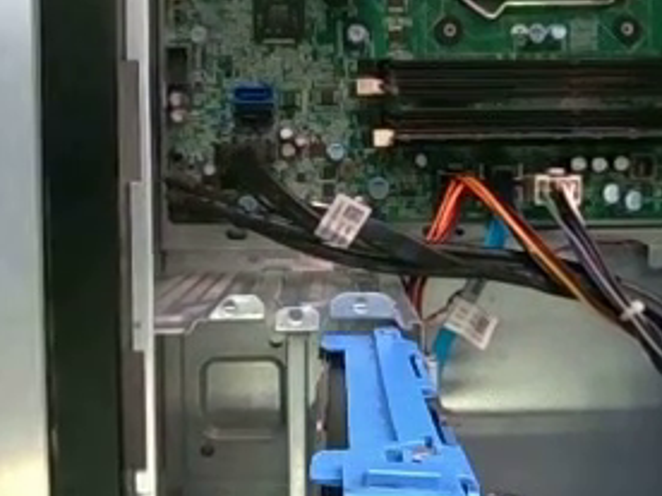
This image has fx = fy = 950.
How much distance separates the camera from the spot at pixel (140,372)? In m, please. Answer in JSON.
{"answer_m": 0.251}
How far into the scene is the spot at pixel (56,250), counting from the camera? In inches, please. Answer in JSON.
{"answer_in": 9.5}
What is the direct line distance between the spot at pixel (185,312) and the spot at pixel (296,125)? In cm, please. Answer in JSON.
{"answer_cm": 12.9}
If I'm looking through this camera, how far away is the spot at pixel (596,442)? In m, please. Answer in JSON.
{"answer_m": 0.426}
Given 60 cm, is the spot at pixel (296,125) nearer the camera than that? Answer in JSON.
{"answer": true}
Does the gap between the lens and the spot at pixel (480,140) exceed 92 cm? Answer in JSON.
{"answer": false}
